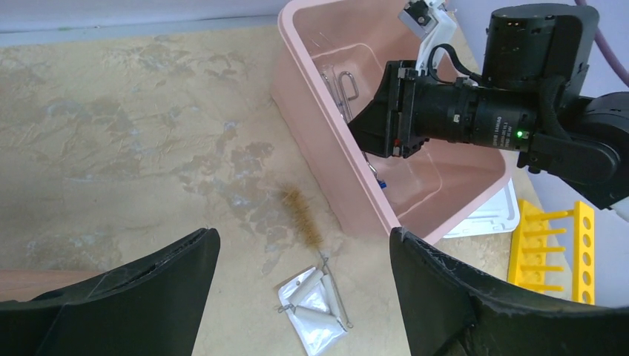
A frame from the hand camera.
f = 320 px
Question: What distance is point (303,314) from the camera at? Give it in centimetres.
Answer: 39.1 centimetres.

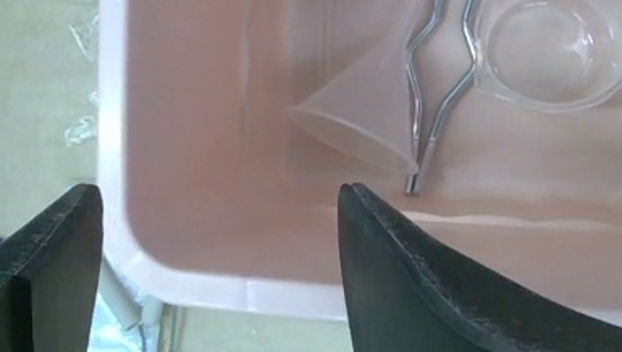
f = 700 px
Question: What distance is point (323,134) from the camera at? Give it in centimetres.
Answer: 35.2 centimetres.

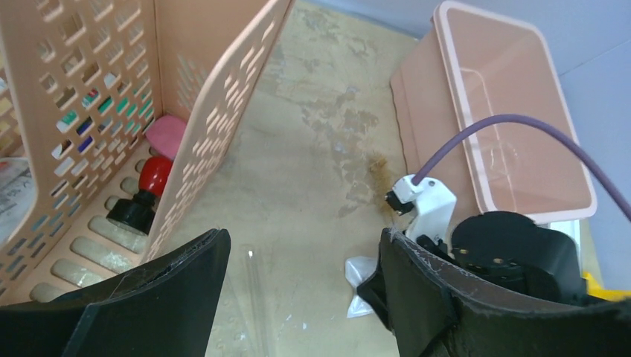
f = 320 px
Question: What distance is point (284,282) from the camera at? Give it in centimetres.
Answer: 37.4 centimetres.

